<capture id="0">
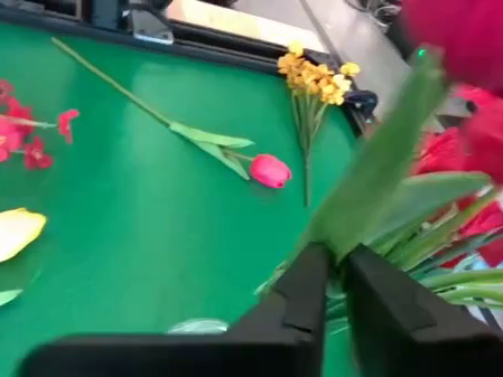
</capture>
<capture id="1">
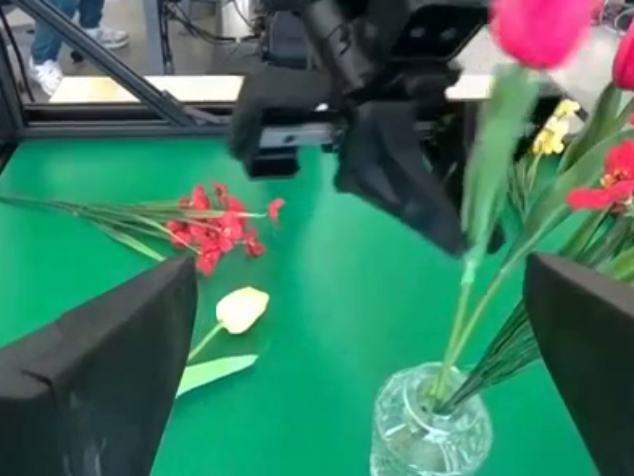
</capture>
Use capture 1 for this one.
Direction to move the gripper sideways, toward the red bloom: right.
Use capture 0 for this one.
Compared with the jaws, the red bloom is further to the left in the image.
